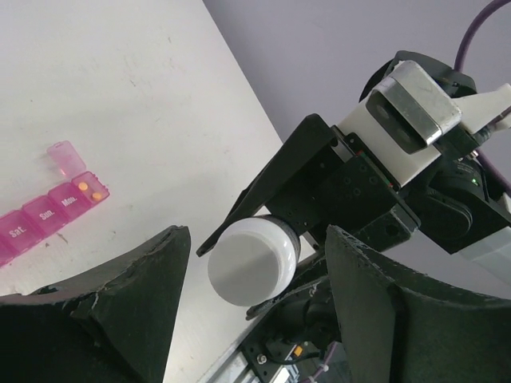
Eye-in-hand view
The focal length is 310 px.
Checking alignment with the pink organiser @ (25, 227): does the arm go left or right?
=> left
Along the approach axis only, how far from the fingertips to the pink organiser @ (25, 227)? Roughly is fine.
=> about 9 cm
How far from the camera would you say the white bottle @ (254, 257) is? Roughly is fine.
=> about 16 cm
